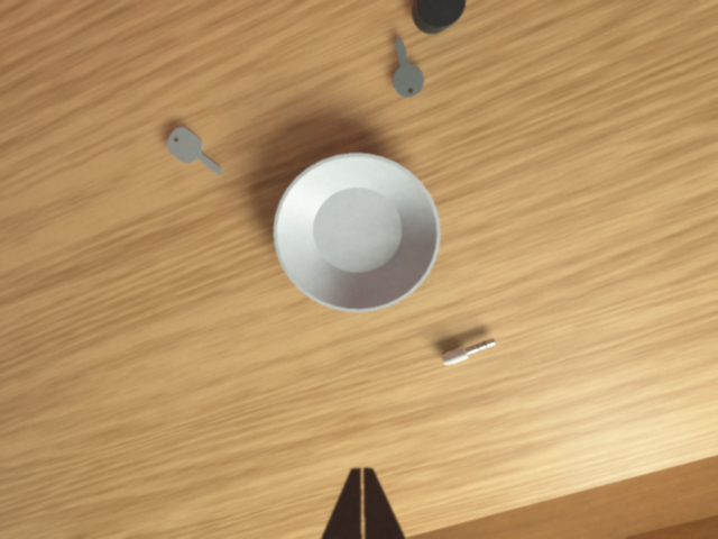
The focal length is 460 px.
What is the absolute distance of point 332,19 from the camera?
0.343m

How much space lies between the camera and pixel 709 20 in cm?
34.0

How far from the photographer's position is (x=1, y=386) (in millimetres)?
478

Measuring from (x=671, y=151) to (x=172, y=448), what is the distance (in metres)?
0.567

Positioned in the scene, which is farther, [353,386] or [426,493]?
[426,493]

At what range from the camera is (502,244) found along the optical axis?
409 mm

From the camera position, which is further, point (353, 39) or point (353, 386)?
point (353, 386)

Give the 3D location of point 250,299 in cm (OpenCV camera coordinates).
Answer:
(-10.3, 2.8, 43.4)

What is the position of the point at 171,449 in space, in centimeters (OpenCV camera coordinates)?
(-20.9, 20.0, 50.8)

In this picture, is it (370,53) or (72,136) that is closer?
(370,53)

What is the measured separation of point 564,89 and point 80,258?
44.4cm

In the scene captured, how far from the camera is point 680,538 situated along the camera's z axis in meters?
1.596

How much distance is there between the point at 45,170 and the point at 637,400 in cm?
60.4

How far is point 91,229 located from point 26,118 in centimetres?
10.0

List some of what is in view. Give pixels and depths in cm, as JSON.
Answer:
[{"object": "plug", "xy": [465, 352], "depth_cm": 44.0}, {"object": "plate", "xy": [357, 233], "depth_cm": 40.3}, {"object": "cylinder", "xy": [436, 14], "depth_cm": 30.2}, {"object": "key", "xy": [406, 73], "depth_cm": 35.3}]

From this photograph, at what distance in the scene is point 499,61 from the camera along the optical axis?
352 mm

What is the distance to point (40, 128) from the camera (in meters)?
0.377

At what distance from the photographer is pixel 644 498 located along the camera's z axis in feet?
5.225
